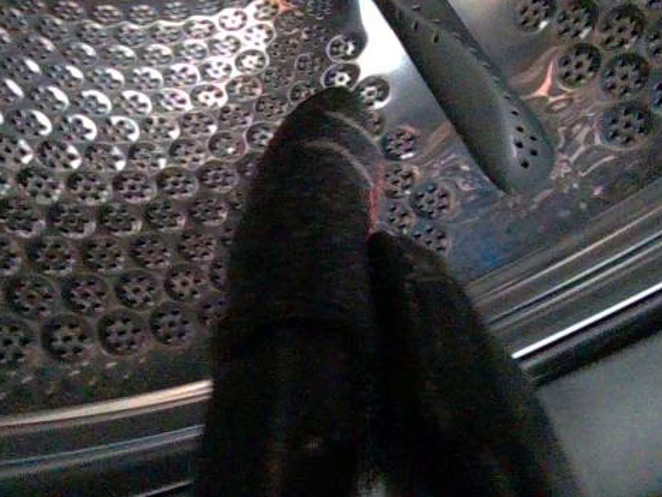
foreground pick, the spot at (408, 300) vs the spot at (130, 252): The spot at (408, 300)
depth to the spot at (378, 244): 0.072 meters
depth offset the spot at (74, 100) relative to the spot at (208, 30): -0.061 meters
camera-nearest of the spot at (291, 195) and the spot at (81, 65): The spot at (291, 195)
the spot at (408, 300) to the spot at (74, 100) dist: 0.314 meters
